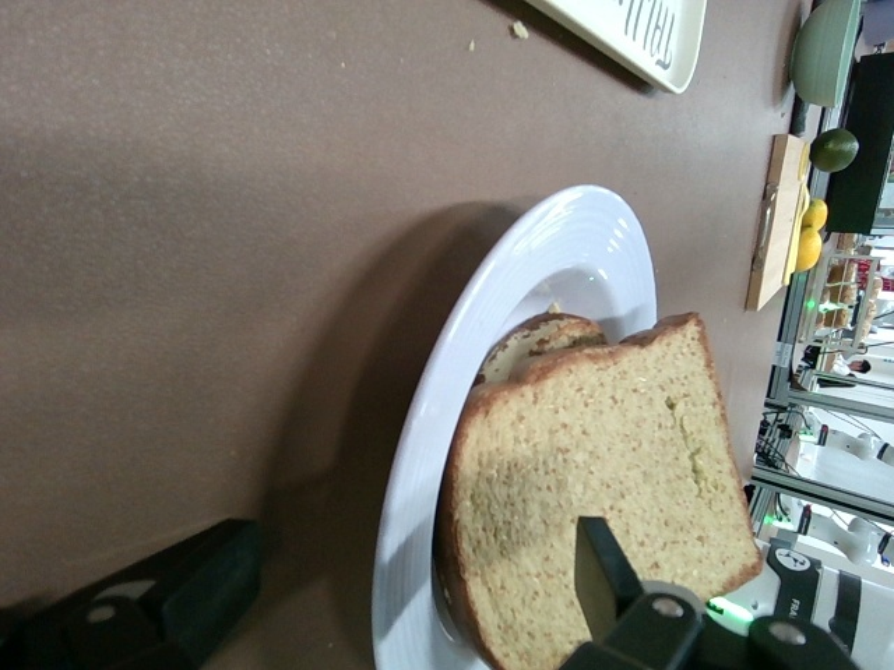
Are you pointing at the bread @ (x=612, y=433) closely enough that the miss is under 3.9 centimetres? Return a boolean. False
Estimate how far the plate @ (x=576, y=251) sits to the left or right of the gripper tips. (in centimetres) 5.6 centimetres right
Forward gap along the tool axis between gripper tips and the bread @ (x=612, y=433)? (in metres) Approx. 0.039 metres
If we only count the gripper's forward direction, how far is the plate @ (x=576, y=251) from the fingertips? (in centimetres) Approx. 4.5 centimetres
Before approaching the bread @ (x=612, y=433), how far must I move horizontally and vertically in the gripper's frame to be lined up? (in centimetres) 7.0 centimetres right, 2.5 centimetres up
